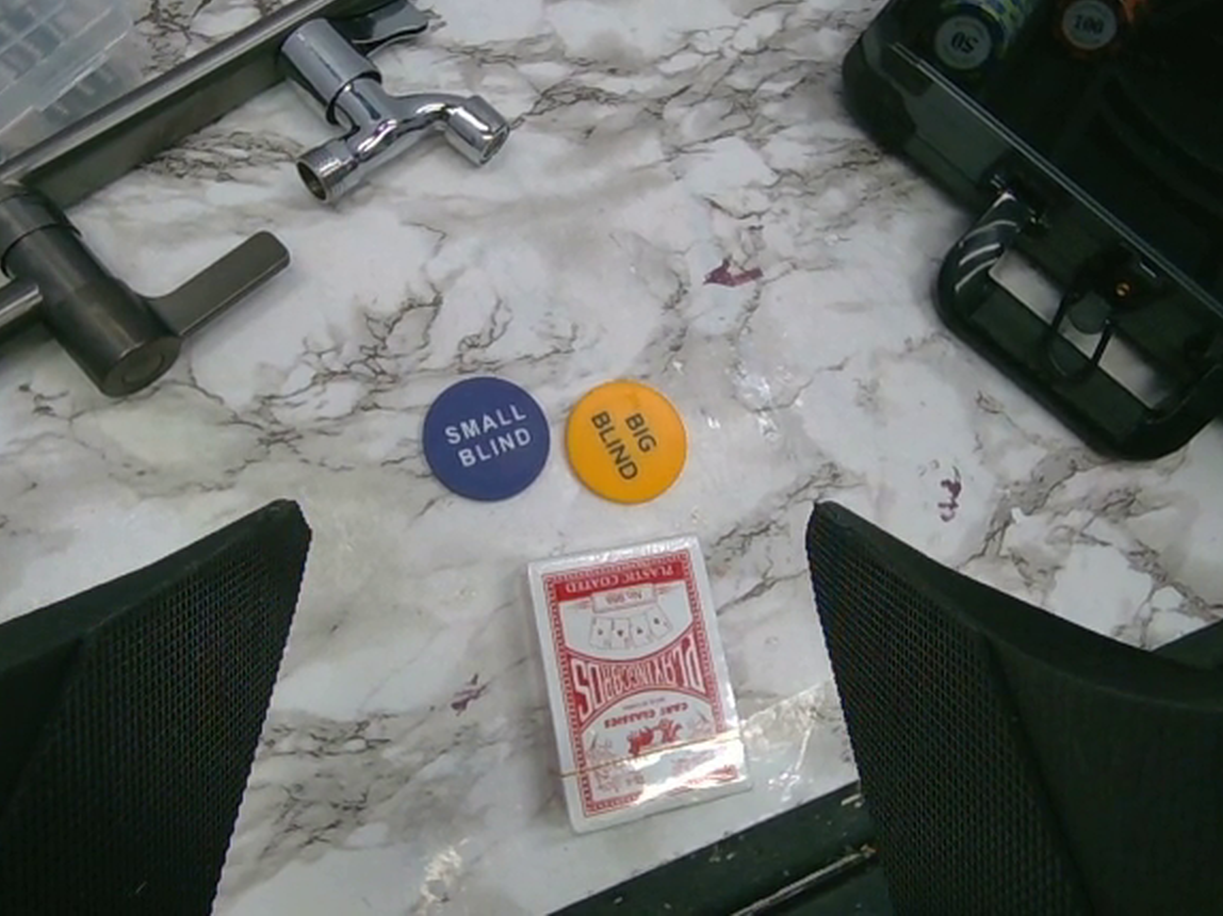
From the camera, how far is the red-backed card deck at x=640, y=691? Roughly 28.7cm.
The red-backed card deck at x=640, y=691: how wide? Something like 6.3cm.
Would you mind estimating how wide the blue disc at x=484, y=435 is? 4.7cm or so.
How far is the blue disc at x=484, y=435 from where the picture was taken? I'd say 31.5cm.
